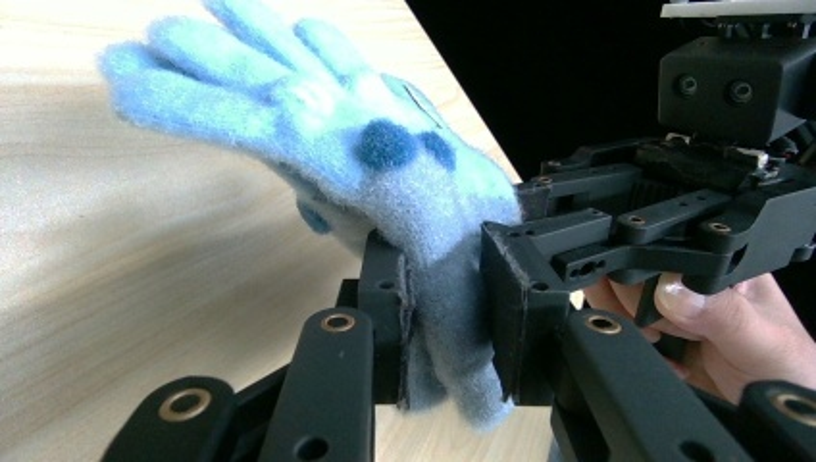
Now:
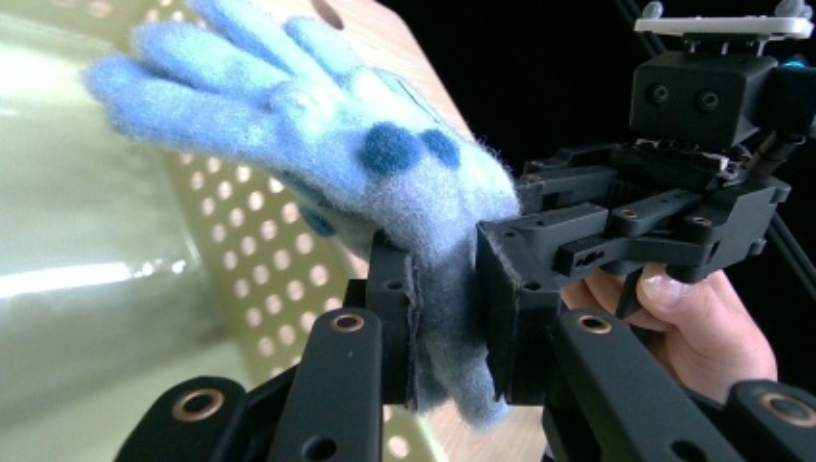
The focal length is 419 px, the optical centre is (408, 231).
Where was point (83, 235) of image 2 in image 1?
out of view
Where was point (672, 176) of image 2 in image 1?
moved
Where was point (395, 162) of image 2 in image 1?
moved
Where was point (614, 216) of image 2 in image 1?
moved
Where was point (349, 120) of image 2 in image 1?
moved
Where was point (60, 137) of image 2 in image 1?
out of view
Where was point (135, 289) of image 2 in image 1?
out of view
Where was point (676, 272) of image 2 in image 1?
moved
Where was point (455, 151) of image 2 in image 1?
moved
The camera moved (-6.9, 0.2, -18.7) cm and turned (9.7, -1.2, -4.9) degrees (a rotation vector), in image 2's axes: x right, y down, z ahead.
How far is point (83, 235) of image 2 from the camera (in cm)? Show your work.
In image 1: out of view, so can't triangulate
Depth by eye ≈ 17.9 cm
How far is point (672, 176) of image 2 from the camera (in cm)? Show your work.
In image 1: it moved, so can't triangulate
Depth by eye ≈ 16.6 cm
